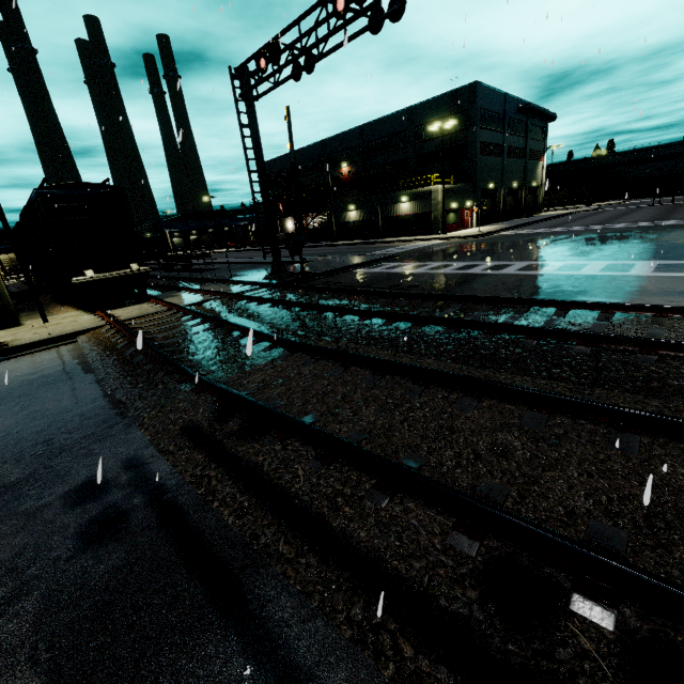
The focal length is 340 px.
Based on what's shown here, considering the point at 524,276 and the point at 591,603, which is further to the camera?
the point at 524,276

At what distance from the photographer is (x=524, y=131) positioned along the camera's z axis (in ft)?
157

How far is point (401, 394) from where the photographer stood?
503 cm

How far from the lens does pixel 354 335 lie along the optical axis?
8.11 meters

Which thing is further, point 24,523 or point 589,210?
point 589,210

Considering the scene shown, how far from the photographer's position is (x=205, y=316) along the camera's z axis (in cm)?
1089

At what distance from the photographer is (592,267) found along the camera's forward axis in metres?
12.7

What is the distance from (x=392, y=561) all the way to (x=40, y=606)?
2.86 meters

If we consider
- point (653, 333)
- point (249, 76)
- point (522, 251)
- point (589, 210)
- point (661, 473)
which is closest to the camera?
point (661, 473)

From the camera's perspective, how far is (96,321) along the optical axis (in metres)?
12.6

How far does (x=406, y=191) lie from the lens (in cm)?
3750

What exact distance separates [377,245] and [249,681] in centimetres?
3622

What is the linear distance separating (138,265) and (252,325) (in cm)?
944

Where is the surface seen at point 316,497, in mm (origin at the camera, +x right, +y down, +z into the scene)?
(-245, 1515, 3332)

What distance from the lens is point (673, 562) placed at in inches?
91.3

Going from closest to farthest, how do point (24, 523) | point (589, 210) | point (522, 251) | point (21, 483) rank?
1. point (24, 523)
2. point (21, 483)
3. point (522, 251)
4. point (589, 210)

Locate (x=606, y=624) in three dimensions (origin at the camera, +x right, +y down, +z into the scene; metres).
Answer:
(1.56, 1.66, 2.01)

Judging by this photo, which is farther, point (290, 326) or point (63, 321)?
point (63, 321)

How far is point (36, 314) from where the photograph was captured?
1677 cm

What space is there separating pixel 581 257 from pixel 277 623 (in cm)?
1777

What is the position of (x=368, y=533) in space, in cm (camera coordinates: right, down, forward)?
(22, 161, 287)

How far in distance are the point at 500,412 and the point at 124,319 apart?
1273 centimetres

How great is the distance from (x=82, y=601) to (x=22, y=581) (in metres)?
0.73
